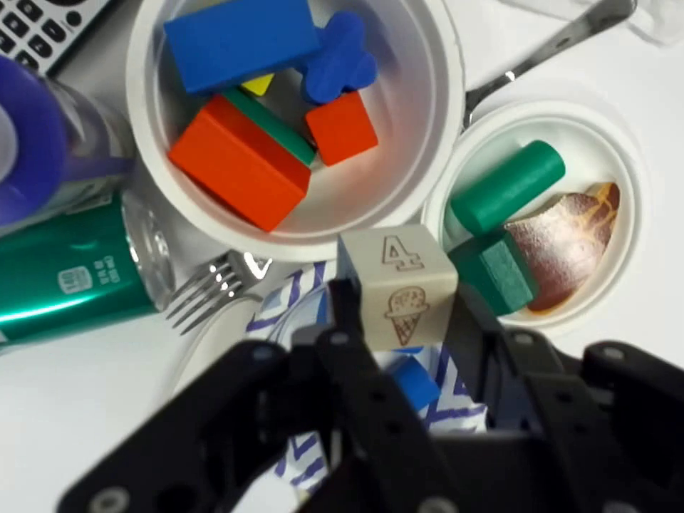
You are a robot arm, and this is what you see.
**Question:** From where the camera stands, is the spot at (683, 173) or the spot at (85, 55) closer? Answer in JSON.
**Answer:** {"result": "spot at (85, 55)"}

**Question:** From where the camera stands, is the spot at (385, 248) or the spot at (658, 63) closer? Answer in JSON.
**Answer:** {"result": "spot at (385, 248)"}

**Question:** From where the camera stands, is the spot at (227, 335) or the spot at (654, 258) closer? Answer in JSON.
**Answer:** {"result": "spot at (227, 335)"}

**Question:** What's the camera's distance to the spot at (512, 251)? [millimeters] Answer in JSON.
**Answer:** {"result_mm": 302}

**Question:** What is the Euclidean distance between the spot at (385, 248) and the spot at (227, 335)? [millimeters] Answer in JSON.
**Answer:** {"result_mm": 172}

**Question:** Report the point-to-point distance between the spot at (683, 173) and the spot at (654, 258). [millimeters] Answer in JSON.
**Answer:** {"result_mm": 58}

